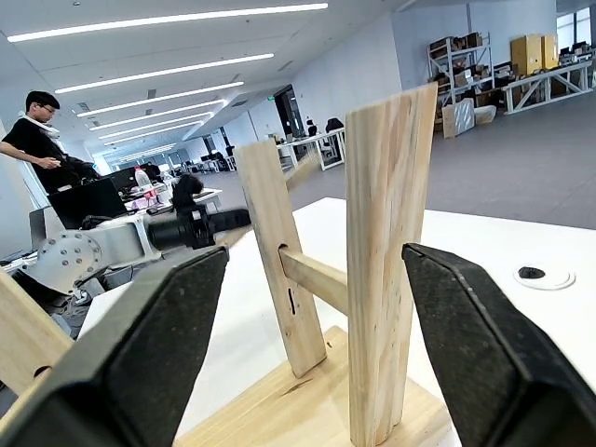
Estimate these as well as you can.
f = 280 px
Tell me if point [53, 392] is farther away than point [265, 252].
No

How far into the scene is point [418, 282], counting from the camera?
Approximately 8.8 cm.

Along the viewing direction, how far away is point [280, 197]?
Around 23.8 cm.

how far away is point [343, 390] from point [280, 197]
About 17.2 cm, straight-line.

